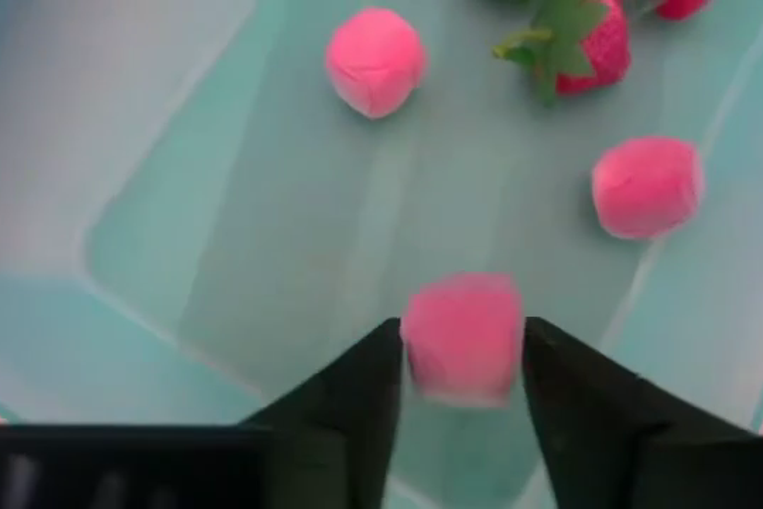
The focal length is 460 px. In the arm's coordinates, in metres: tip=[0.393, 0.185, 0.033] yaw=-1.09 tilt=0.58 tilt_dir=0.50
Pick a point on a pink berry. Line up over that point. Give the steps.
Pink berry: at (461, 337)
Spot straight below the gripper: (465, 338)
Gap right in the picture ≈ -0.002 m
Gap up in the picture ≈ 0.001 m
Picture right, in the arm's axes = (cos(yaw), sin(yaw)) = (cos(-1.09), sin(-1.09)) = (0.462, -0.887)
Picture up, in the arm's axes = (-sin(yaw), cos(yaw)) = (0.887, 0.462)
Move = gap right * picture right + gap up * picture up = -0.002 * (0.462, -0.887) + 0.001 * (0.887, 0.462) = (0.000, 0.002) m
Goal = tip + move = (0.393, 0.185) + (0.000, 0.002) = (0.393, 0.187) m
Length of the move = sqrt(0.000^2 + 0.002^2) = 0.002 m
Lined up before the move (within 0.02 m)? 0.002 < 0.02, so yes
